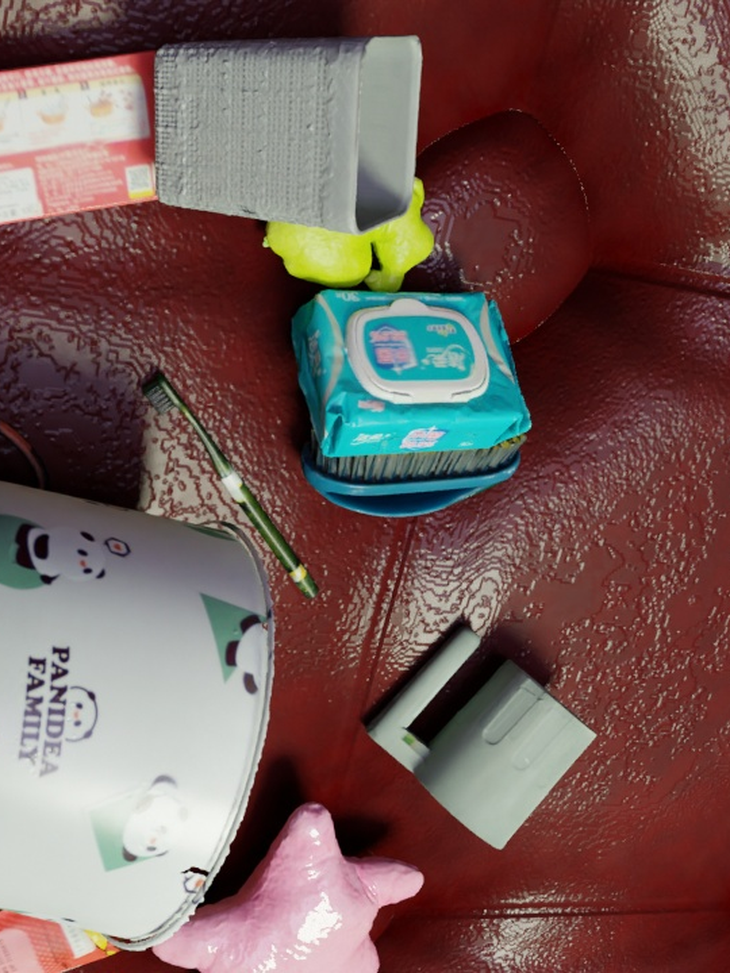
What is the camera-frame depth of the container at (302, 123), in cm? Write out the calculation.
Opposite edges: (154, 135), (416, 135)
True size parallel to the image plane ≈ 13.3 cm
Apparent size = 416 - 154 = 262 px
Focal length ≈ 1240 px
Depth = focal length · true size / apparent size = 1240 · 13.3 / 262 = 62.9 cm
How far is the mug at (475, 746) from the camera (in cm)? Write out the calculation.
Opposite edges: (411, 676), (546, 796)
True size parallel to the image plane ≈ 12.4 cm
Apparent size = √((546 - 411)² + (796 - 676)²) = 181 px
Depth = focal length · true size / apparent size = 1240 · 12.4 / 181 = 85.0 cm
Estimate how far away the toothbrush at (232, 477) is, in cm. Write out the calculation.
Opposite edges: (147, 375), (317, 595)
True size parallel to the image plane ≈ 17.0 cm
Apparent size = √((317 - 147)² + (595 - 375)²) = 278 px
Depth = focal length · true size / apparent size = 1240 · 17.0 / 278 = 75.8 cm
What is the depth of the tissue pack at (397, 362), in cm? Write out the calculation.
Opposite edges: (297, 377), (517, 377)
True size parallel to the image plane ≈ 12.7 cm
Apparent size = 517 - 297 = 220 px
Depth = focal length · true size / apparent size = 1240 · 12.7 / 220 = 71.6 cm
